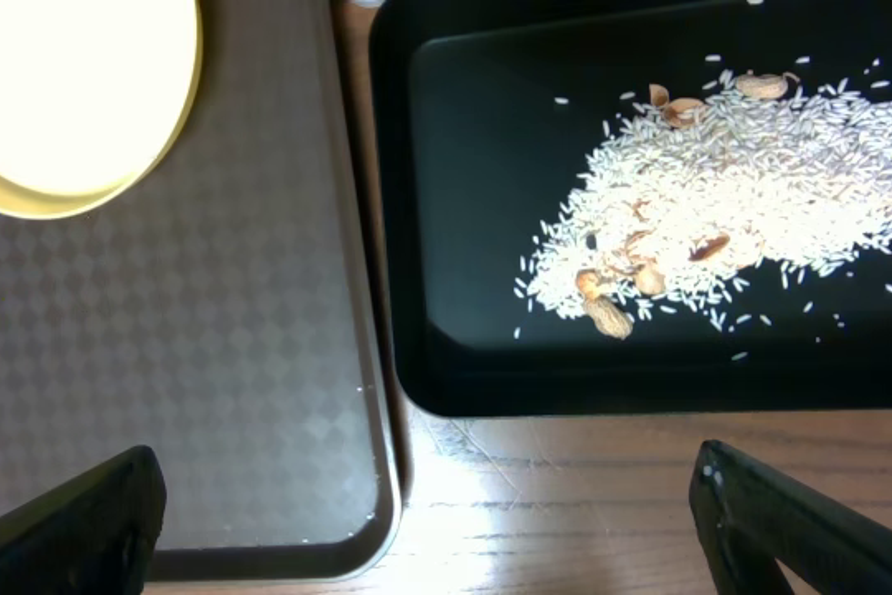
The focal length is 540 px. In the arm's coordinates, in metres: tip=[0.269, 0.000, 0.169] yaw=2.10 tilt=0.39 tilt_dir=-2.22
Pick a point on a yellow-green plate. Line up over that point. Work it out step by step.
Yellow-green plate: pixel (45, 85)
Where the gripper would land: (473, 338)
Gap right in the picture ≈ -0.236 m
Gap up in the picture ≈ 0.133 m
Picture right, in the arm's axes = (cos(yaw), sin(yaw)) = (cos(2.10), sin(2.10)) = (-0.505, 0.863)
Picture up, in the arm's axes = (-sin(yaw), cos(yaw)) = (-0.863, -0.505)
Move = gap right × picture right + gap up × picture up = -0.236 × (-0.505, 0.863) + 0.133 × (-0.863, -0.505) = (0.004, -0.271) m
Target = tip + move = (0.269, 0.000) + (0.004, -0.271) = (0.273, -0.271) m
Length of the move = √(0.004² + (-0.271)²) = 0.271 m
Lined up to begin with (within 0.02 m)? 0.271 ≥ 0.02, so no
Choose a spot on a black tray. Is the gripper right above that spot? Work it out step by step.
Black tray: pixel (474, 60)
Where the gripper would land: (473, 338)
Gap right in the picture ≈ -0.001 m
Gap up in the picture ≈ 0.135 m
Picture right, in the arm's axes = (cos(yaw), sin(yaw)) = (cos(2.10), sin(2.10)) = (-0.505, 0.863)
Picture up, in the arm's axes = (-sin(yaw), cos(yaw)) = (-0.863, -0.505)
Move = gap right × picture right + gap up × picture up = -0.001 × (-0.505, 0.863) + 0.135 × (-0.863, -0.505) = (-0.116, -0.069) m
Target = tip + move = (0.269, 0.000) + (-0.116, -0.069) = (0.153, -0.069) m
Length of the move = √((-0.116)² + (-0.069)²) = 0.135 m
Lined up (within 0.02 m)? 0.135 ≥ 0.02, so no
